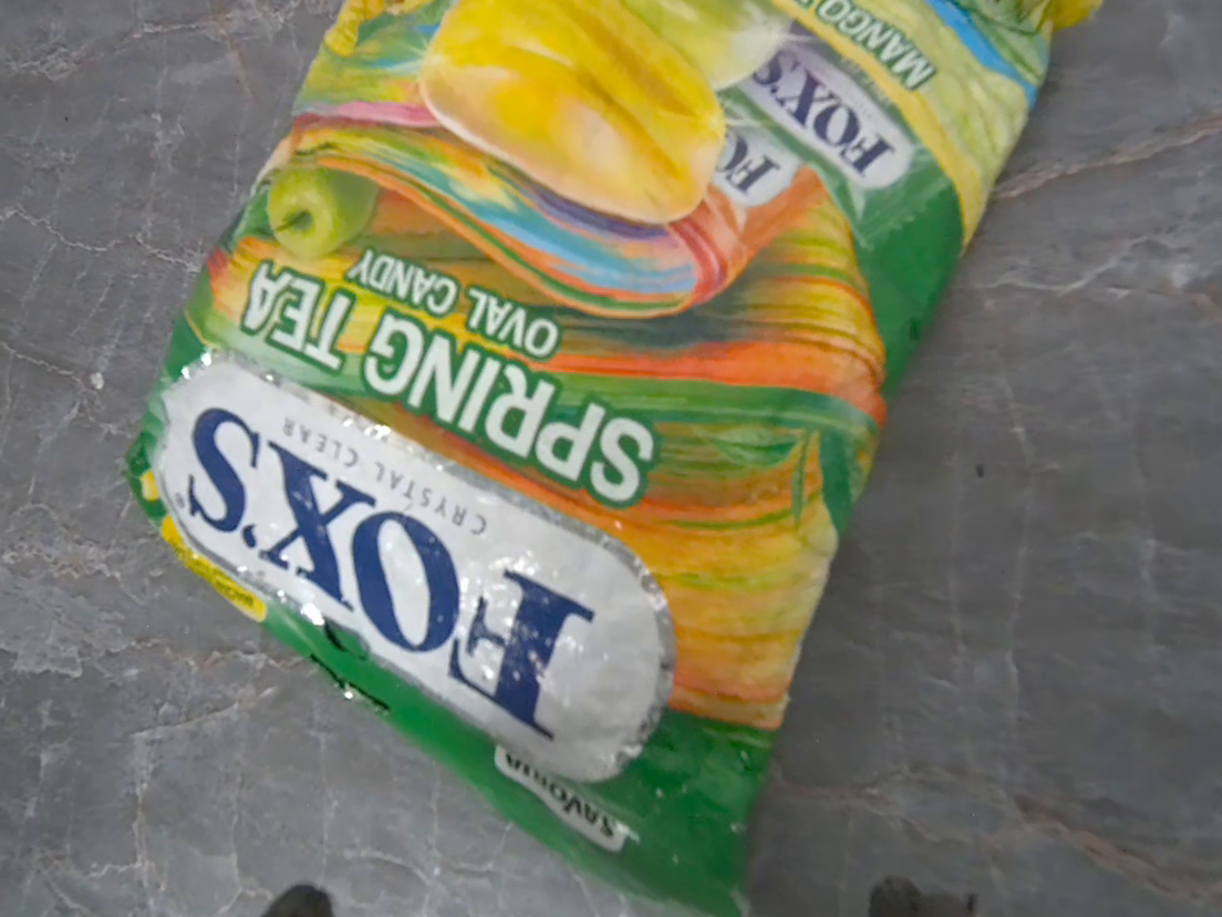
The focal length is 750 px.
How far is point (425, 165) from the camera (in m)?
0.115
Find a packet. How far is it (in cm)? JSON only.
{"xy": [581, 264], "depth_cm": 10.8}
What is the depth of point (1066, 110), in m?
0.128
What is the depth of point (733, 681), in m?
0.100
